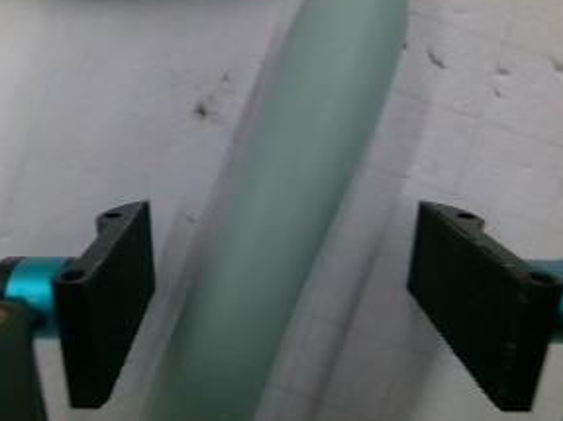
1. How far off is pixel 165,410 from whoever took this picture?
Somewhere near 9.6 cm.
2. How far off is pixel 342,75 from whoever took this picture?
Somewhere near 9.2 cm.
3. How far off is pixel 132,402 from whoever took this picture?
Somewhere near 10.6 cm.
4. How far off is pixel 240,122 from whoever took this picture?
Somewhere near 10.8 cm.
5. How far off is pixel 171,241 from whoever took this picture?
Somewhere near 10.7 cm.
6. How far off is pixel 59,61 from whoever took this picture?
Somewhere near 10.5 cm.
